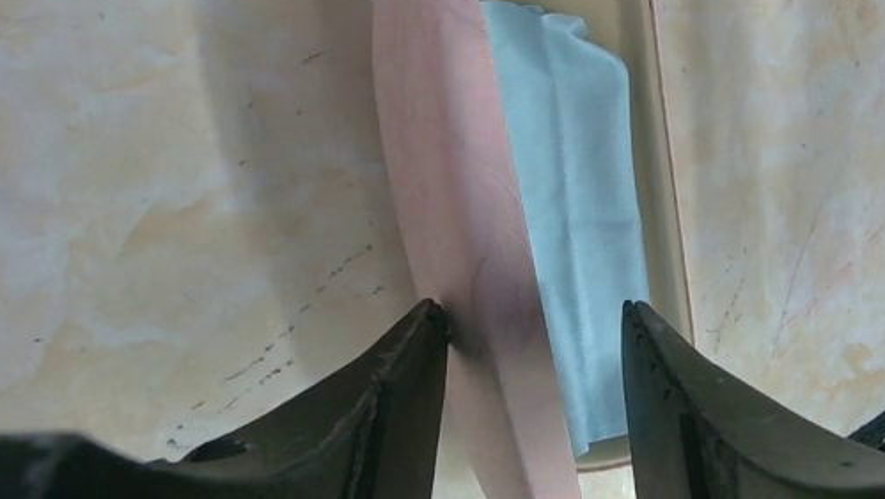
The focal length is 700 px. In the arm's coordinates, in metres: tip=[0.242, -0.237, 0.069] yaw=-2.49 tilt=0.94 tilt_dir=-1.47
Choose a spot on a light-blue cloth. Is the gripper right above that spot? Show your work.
Light-blue cloth: pixel (563, 87)
Where the gripper would land: (534, 319)
Error right in the image: about 0.033 m
Error up in the image: about 0.053 m
Image right, in the arm's axes = (cos(yaw), sin(yaw)) = (cos(-2.49), sin(-2.49)) = (-0.795, -0.606)
Image up, in the arm's axes = (-sin(yaw), cos(yaw)) = (0.606, -0.795)
Move = error right * image right + error up * image up = 0.033 * (-0.795, -0.606) + 0.053 * (0.606, -0.795) = (0.006, -0.062) m
New position = tip + move = (0.242, -0.237) + (0.006, -0.062) = (0.248, -0.299) m
Distance to move = sqrt(0.006^2 + (-0.062)^2) = 0.062 m
Lined up (within 0.02 m)? 0.062 >= 0.02, so no
